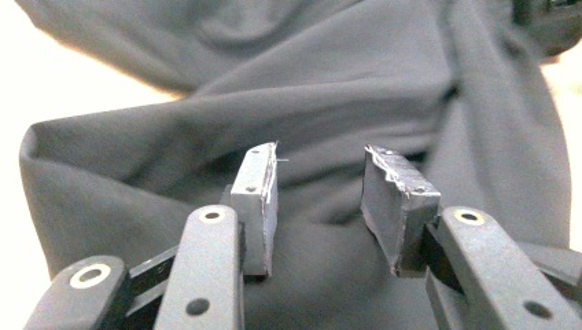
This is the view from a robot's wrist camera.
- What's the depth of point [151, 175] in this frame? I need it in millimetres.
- roughly 123 mm
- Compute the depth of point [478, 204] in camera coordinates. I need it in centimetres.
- roughly 16.0 cm
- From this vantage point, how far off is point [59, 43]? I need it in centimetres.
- roughly 15.5 cm
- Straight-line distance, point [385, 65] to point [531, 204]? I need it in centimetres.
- roughly 11.6 cm
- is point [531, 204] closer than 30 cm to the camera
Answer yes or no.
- yes
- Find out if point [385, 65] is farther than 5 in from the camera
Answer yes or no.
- yes
